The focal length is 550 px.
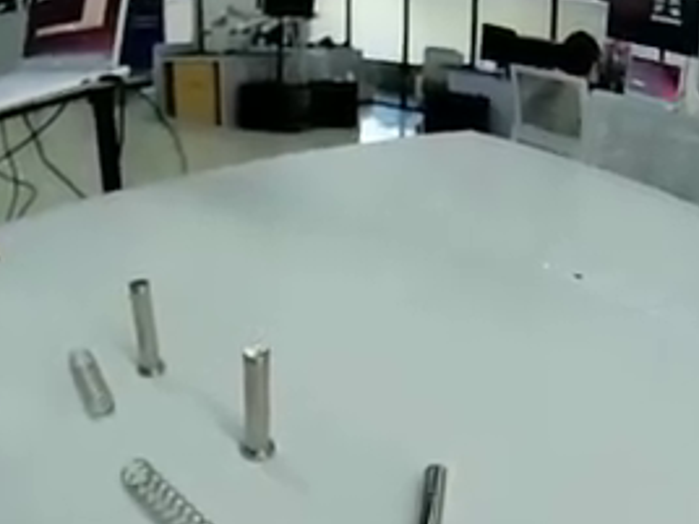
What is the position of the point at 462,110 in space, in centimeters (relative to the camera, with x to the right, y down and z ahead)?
(96.9, -125.9, 441.7)

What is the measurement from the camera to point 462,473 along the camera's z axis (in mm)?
253

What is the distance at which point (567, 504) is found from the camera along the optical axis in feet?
0.775

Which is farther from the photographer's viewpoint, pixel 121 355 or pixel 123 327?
pixel 123 327

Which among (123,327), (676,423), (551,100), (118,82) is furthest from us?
(551,100)

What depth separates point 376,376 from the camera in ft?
1.062

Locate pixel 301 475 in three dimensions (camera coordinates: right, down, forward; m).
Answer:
(-0.020, 0.098, 0.242)

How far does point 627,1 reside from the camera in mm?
3144

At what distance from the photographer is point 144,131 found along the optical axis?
4544mm

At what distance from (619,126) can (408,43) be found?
4778 mm

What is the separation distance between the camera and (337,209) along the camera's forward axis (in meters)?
0.616

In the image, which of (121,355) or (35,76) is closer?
(121,355)

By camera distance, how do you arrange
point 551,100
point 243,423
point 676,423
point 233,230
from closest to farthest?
point 243,423
point 676,423
point 233,230
point 551,100

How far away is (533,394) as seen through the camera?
0.320 m

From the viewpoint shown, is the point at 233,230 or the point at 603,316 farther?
the point at 233,230

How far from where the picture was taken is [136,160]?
3753mm

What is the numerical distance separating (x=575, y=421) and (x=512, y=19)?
17.945 ft

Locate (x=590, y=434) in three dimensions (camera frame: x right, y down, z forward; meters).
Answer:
(0.144, 0.090, 0.289)

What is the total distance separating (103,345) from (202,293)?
95 millimetres

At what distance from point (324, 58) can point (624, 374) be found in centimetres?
516.9

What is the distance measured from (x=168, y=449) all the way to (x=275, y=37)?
5.275m

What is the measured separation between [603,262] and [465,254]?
0.168 meters

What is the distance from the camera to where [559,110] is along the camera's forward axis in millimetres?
2290
